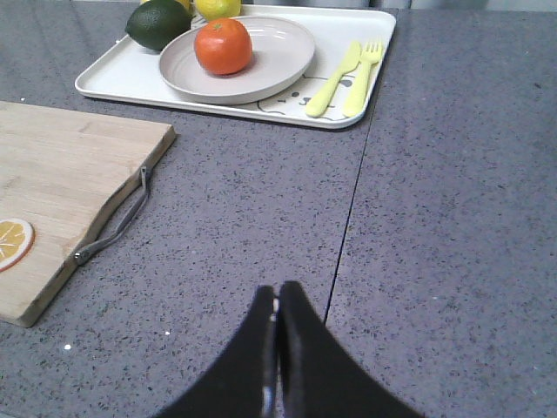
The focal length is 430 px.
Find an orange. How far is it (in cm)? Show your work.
Location: (223, 47)
Endpoints: (214, 20), (232, 73)
Size in the image = √((232 - 214)² + (73 - 20)²) = 56 px
Physical size ≈ 6.5 cm
Distance from the camera = focal length · physical size / size in the image = 430 · 6.5 / 56 = 49.9 cm
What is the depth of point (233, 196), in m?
0.406
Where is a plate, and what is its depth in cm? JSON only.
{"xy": [283, 43], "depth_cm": 59.7}
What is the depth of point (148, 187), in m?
0.425
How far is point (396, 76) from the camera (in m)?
0.523
